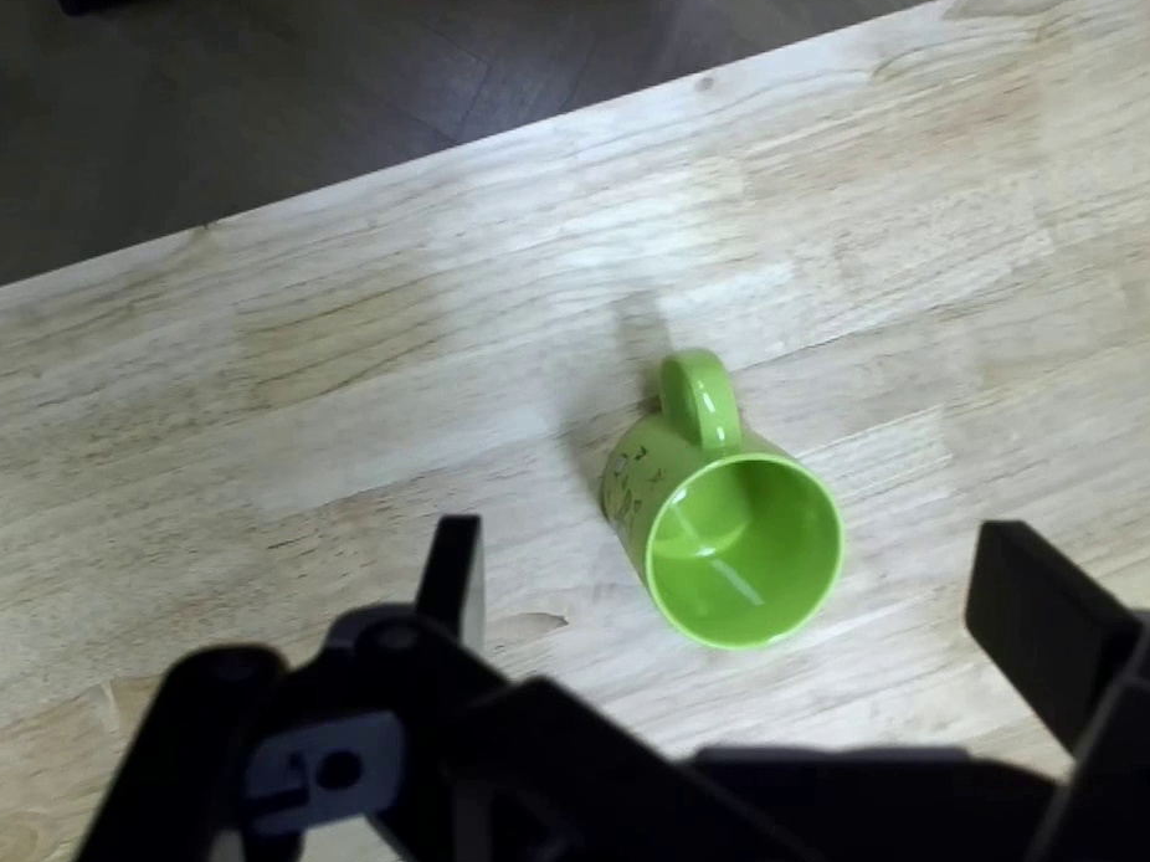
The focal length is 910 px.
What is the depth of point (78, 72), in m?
0.993
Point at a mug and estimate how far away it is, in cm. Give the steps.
Pixel: (743, 552)
Edge pixels: (637, 422), (803, 622)
Apparent size = √((803 - 637)² + (622 - 422)²) = 260 px
Physical size ≈ 11.9 cm
Distance from the camera = focal length · physical size / apparent size = 910 · 11.9 / 260 = 41.6 cm
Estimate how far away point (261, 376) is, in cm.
42.1
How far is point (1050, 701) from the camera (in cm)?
13.5
